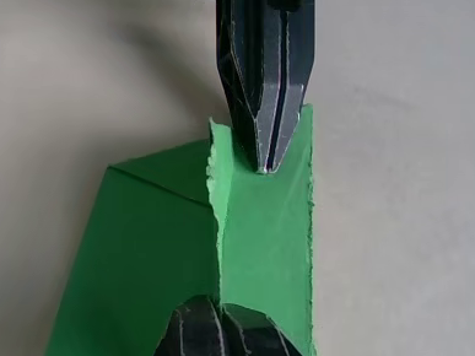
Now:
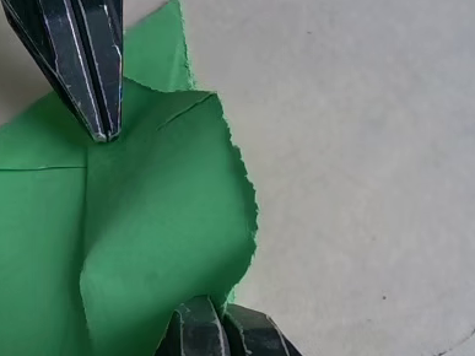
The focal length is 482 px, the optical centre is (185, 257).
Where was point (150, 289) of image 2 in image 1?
hidden
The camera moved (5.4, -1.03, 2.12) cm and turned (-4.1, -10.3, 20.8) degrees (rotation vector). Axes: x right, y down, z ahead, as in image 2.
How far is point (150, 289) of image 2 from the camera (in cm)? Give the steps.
Same point in image 1: hidden, so can't triangulate
Depth by eye ≈ 10.4 cm
